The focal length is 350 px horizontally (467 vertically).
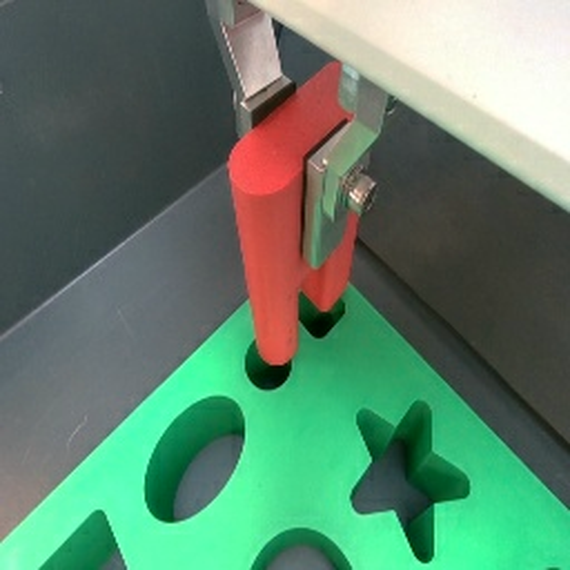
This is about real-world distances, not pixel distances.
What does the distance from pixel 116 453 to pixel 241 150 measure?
0.135 metres

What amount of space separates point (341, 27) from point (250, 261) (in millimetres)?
72

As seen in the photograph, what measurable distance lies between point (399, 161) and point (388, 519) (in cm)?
19.0

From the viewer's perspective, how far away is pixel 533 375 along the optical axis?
218 mm

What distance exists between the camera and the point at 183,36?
0.921 ft

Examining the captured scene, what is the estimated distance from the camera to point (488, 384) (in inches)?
9.23

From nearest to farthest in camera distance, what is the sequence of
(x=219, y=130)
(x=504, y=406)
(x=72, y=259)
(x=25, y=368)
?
(x=504, y=406) < (x=25, y=368) < (x=72, y=259) < (x=219, y=130)

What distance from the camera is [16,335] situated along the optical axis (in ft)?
0.885

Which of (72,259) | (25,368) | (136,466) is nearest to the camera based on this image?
(136,466)

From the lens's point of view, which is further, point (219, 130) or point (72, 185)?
point (219, 130)

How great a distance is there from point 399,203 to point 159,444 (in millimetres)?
208

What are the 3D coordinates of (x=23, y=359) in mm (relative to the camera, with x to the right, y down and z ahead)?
(-193, 42, 260)

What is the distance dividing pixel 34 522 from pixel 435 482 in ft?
0.665

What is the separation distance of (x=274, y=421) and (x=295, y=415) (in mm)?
11

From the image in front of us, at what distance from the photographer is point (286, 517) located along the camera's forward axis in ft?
0.528

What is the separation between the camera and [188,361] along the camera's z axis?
7.79 inches

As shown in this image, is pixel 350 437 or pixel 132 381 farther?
pixel 132 381

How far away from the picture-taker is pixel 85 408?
0.240 meters

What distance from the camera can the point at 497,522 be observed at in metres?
0.156

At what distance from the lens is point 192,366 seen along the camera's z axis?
19.7 centimetres

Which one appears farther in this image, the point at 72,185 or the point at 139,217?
the point at 139,217

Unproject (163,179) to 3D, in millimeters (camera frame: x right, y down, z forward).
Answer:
(-103, -71, 312)

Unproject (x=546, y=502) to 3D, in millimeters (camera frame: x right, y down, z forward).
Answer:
(123, 75, 158)
